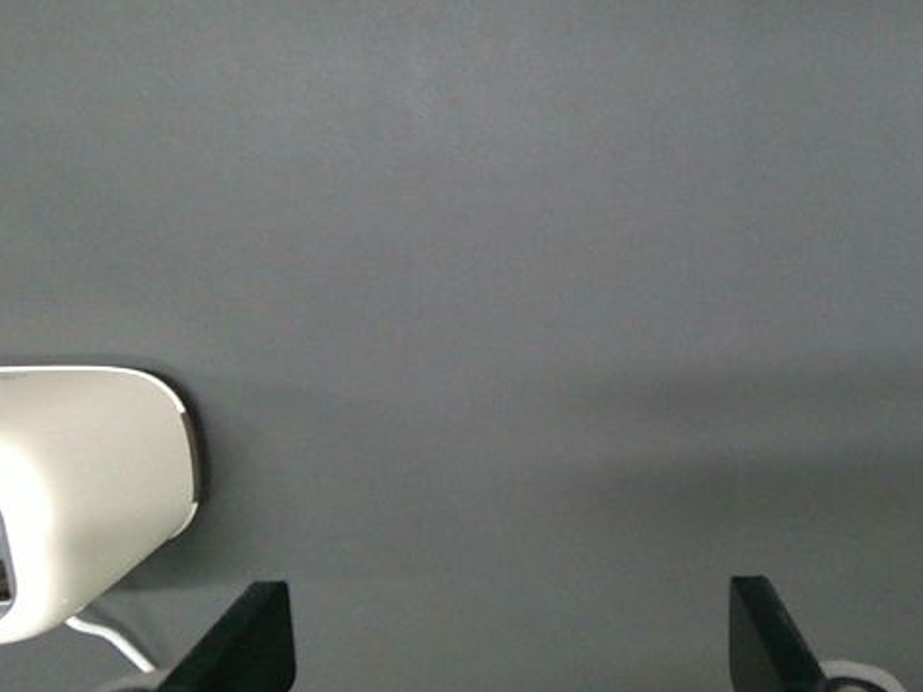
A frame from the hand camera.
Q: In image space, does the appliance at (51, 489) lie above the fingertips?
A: yes
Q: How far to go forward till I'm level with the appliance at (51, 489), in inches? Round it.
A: 10 inches
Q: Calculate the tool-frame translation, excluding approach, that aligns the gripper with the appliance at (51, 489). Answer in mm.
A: 273 millimeters to the left, 41 millimeters down
